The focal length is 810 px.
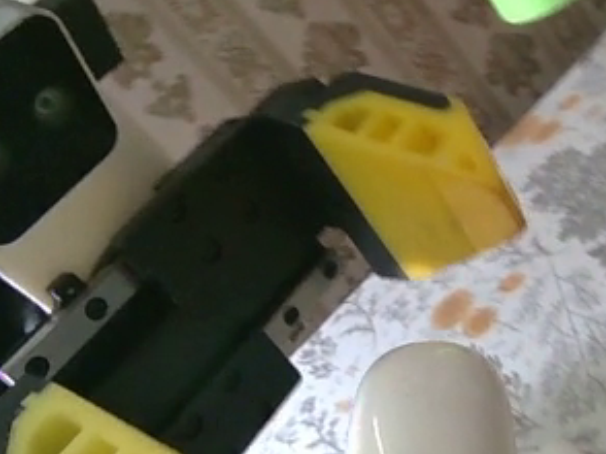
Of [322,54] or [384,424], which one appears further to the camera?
[322,54]

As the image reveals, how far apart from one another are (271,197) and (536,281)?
387 millimetres

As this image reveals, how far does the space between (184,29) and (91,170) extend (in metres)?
0.577

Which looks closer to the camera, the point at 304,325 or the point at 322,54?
the point at 304,325

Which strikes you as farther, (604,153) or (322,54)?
(322,54)

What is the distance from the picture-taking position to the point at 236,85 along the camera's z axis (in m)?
0.771

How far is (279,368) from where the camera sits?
0.769 ft

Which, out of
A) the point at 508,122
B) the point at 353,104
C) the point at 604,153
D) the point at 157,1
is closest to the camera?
the point at 353,104

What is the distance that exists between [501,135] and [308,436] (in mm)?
399

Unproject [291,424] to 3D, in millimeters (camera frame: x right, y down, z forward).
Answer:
(-8, 163, 673)

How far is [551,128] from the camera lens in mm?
713

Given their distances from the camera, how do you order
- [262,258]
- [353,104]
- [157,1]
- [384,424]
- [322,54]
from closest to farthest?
[384,424] < [353,104] < [262,258] < [157,1] < [322,54]

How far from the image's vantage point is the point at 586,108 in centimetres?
69.2

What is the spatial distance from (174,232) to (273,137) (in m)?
0.036

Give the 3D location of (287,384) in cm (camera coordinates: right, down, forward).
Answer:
(-0.4, 4.6, 23.6)

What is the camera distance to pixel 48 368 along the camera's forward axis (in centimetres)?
20.2

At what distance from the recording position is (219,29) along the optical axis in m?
0.756

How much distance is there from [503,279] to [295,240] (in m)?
0.401

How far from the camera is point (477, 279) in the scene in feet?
2.059

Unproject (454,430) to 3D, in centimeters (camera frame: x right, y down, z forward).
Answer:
(1.6, 2.2, 8.5)

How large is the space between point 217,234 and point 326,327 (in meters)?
0.533

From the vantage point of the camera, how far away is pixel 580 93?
2.358ft

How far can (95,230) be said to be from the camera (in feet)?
0.709
